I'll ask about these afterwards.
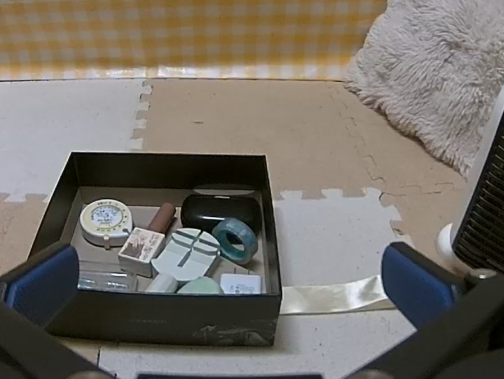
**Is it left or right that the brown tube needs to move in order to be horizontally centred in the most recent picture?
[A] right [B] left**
A

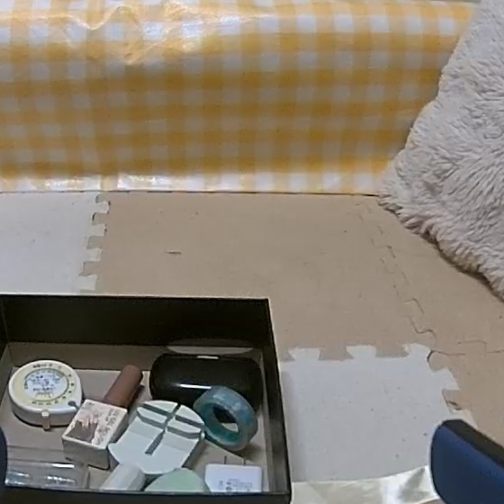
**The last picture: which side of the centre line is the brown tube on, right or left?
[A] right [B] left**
B

